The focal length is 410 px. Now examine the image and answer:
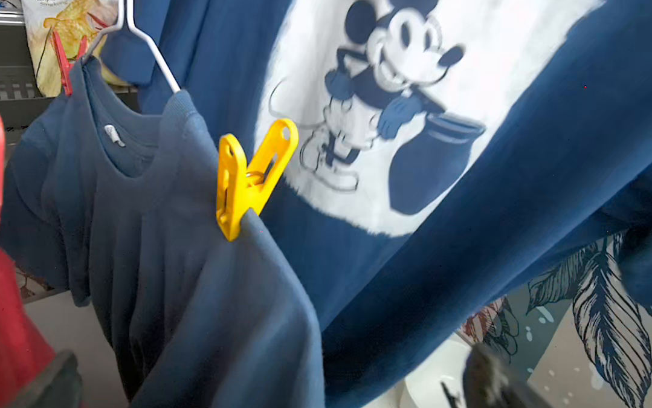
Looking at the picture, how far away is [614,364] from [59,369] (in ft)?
2.78

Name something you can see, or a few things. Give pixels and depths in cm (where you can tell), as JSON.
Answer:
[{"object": "medium blue t-shirt", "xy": [177, 333], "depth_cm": 21.4}, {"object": "yellow clothespin", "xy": [252, 176]}]

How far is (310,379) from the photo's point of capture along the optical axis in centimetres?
15.7

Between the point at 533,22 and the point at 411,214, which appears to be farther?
the point at 411,214

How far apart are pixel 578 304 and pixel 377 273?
518mm

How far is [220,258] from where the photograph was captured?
7.34 inches

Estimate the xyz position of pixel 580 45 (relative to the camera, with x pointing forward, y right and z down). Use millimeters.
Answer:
(262, 152, -92)

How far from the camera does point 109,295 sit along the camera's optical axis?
0.37 meters

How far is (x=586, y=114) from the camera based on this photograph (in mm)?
280

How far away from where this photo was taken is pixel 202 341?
0.682 ft

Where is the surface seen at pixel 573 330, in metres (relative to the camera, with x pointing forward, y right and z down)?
(0.779, 0.396, 0.186)

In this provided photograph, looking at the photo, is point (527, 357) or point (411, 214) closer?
point (411, 214)

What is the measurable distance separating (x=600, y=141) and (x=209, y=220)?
0.24m

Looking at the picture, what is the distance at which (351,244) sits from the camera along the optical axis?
1.193 ft

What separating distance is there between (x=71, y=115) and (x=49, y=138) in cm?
6.3

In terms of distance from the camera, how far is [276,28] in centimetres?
29.9

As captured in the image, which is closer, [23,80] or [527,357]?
[23,80]

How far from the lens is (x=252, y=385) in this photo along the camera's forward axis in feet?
0.56
